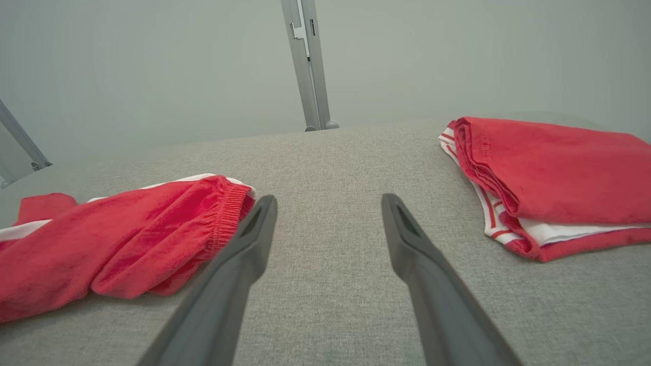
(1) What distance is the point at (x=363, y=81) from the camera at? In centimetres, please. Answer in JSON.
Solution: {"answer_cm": 70.1}
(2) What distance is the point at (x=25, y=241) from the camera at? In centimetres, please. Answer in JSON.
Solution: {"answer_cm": 19.8}
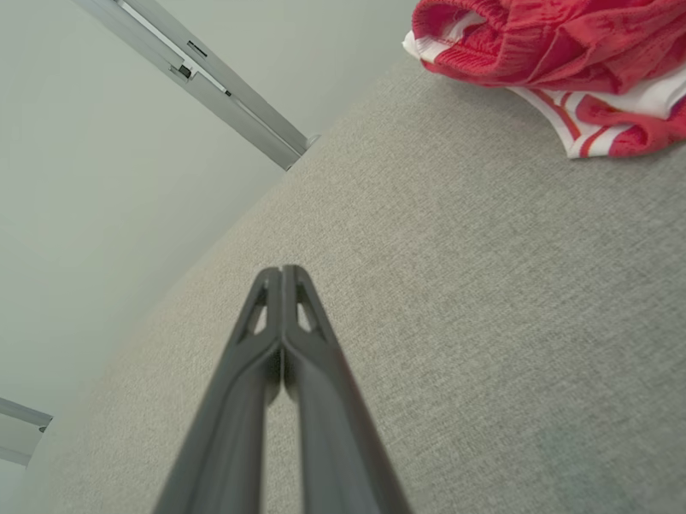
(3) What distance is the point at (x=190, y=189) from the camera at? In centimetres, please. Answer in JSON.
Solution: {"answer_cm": 77.2}
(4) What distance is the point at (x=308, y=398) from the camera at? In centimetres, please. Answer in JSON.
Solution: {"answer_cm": 7.1}
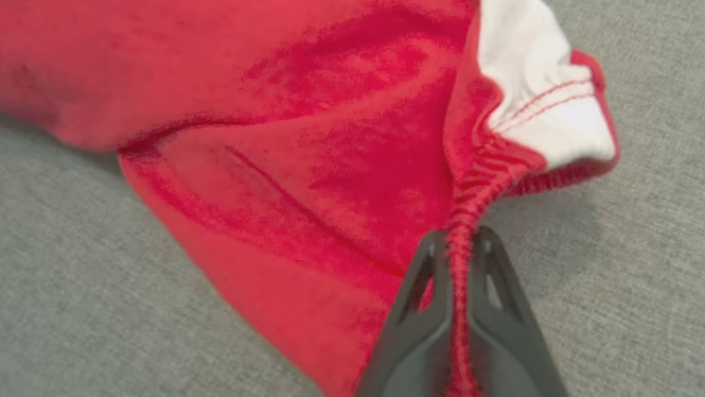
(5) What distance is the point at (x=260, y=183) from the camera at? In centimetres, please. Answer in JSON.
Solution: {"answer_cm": 14.3}
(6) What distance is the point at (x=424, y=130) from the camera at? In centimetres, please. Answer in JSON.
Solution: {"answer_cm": 12.6}
